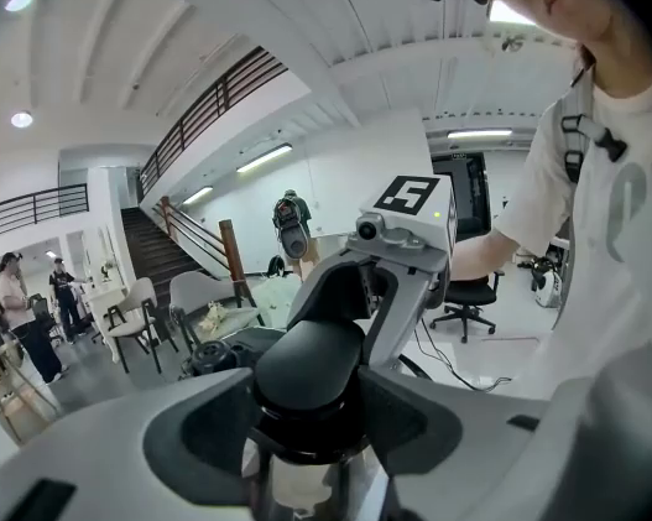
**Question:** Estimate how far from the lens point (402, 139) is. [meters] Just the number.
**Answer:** 2.60

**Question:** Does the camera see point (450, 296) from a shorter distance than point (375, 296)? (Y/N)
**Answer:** N

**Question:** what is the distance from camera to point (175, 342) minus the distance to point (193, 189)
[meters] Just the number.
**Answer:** -2.32

